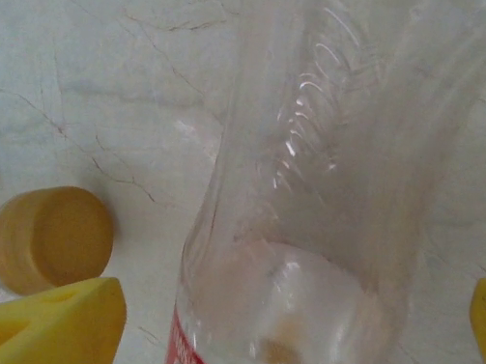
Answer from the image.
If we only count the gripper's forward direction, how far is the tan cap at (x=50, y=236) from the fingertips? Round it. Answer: About 4 cm along the axis.
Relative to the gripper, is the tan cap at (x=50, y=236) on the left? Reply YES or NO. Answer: YES
